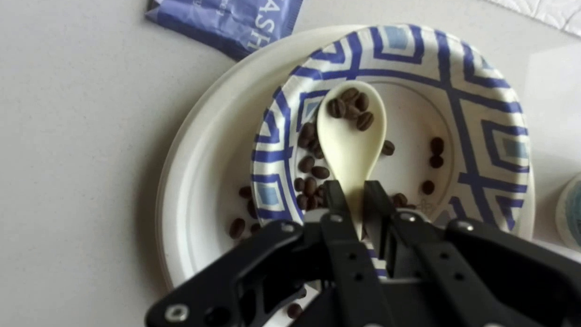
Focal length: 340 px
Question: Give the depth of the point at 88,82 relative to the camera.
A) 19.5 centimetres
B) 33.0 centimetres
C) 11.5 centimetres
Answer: A

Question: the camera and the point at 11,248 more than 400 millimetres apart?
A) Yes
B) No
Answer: B

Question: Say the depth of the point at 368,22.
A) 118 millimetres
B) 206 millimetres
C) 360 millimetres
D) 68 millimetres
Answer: B

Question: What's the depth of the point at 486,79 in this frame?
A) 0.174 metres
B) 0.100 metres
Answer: A

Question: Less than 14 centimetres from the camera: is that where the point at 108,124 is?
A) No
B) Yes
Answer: A

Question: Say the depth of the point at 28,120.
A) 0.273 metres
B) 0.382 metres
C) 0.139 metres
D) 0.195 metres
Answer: D

